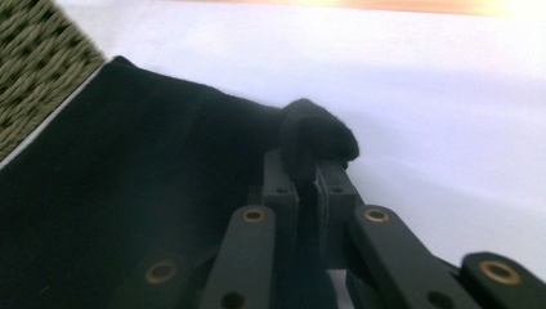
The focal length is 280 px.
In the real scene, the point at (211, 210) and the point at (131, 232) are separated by 3.7 centimeters, point to point.
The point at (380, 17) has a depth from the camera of 17.3 centimeters.
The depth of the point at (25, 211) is 15.1 centimeters.
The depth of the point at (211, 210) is 12.0 centimeters.
